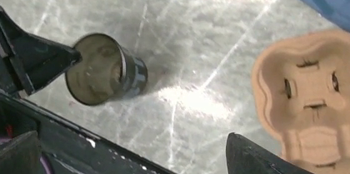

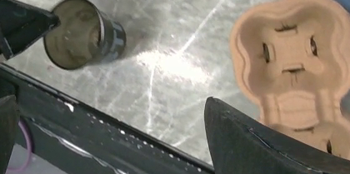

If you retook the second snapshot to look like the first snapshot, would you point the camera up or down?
up
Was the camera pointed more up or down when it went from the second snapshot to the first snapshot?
up
